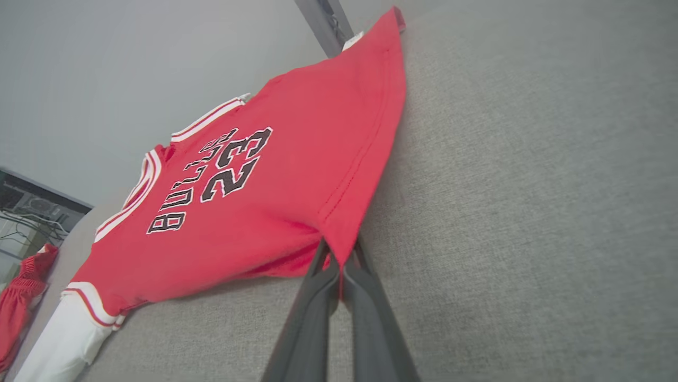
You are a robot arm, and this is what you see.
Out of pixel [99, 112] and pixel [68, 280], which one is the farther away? Pixel [99, 112].
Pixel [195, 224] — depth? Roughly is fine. 22 cm.
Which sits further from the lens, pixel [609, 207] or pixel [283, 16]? Pixel [283, 16].
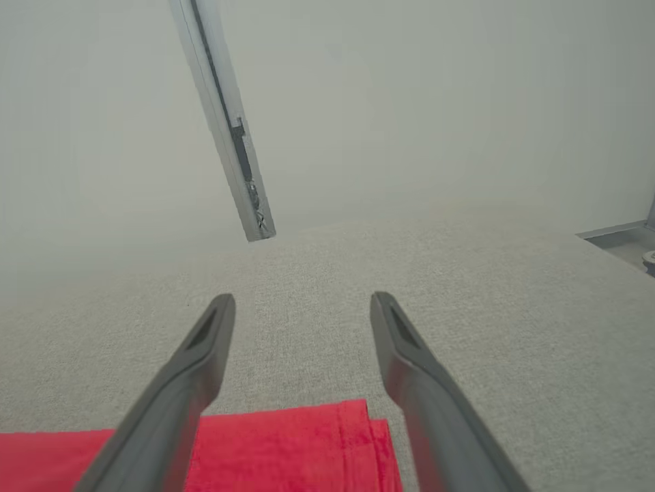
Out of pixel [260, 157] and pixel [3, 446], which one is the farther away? Pixel [260, 157].
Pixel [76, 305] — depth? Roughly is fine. 38 cm.
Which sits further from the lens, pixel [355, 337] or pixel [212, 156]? Pixel [212, 156].
